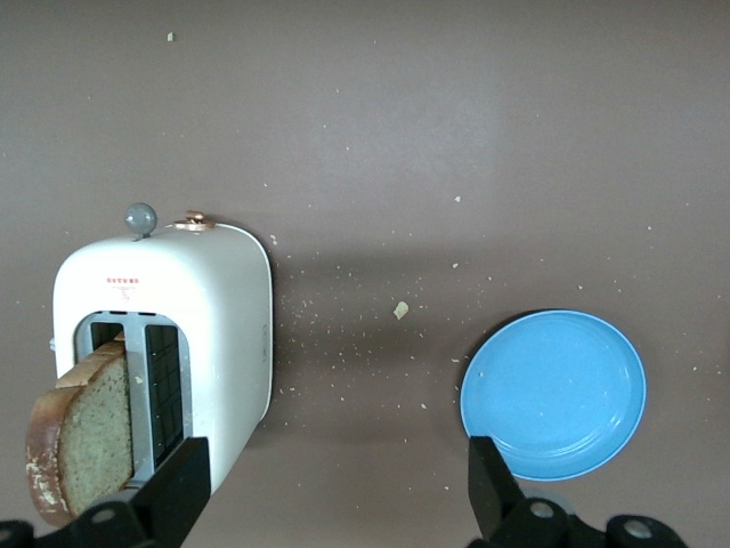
Q: From where the camera stands, is the white toaster near (172,309) or the spot at pixel (405,308) closer?
A: The white toaster near (172,309) is nearer the lens.
Q: the depth at the spot at pixel (87,428)?
A: 29.5 centimetres, roughly.
Q: The spot at pixel (202,456) vs the spot at pixel (250,158), which is nearer the lens?
A: That would be the spot at pixel (202,456).
